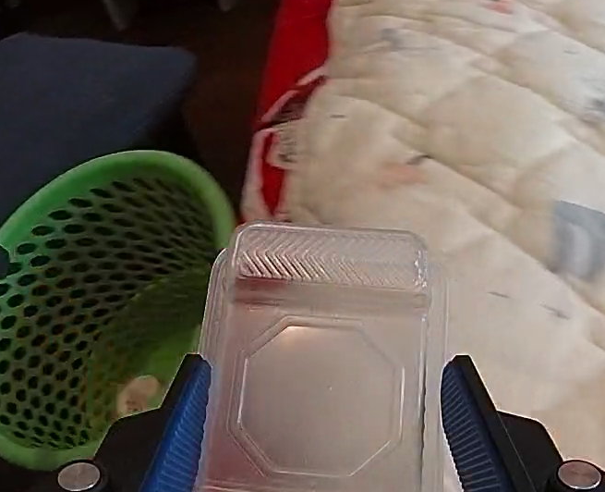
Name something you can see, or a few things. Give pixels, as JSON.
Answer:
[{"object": "clear plastic clamshell tray", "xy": [320, 430]}]

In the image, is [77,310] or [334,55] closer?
[334,55]

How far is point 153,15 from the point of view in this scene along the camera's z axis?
1.608 meters

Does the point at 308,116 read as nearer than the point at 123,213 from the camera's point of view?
Yes

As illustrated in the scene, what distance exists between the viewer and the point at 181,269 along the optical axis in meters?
0.584

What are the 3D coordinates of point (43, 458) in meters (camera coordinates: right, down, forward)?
(-0.172, 0.141, 0.332)

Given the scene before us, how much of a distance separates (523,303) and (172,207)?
34.8cm

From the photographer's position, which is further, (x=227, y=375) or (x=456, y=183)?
(x=456, y=183)

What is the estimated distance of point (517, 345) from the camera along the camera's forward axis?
0.207m

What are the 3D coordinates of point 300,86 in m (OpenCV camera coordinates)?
(-0.002, -0.137, 0.478)

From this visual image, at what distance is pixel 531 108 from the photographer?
29.2 centimetres

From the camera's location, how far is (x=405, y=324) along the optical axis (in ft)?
0.466

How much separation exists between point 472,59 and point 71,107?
0.444 m

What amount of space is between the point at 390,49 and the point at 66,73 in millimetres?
445

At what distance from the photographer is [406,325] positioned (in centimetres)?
14.2

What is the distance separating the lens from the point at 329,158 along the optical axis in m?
0.323

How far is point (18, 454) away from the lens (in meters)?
0.338

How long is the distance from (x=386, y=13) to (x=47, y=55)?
0.493m
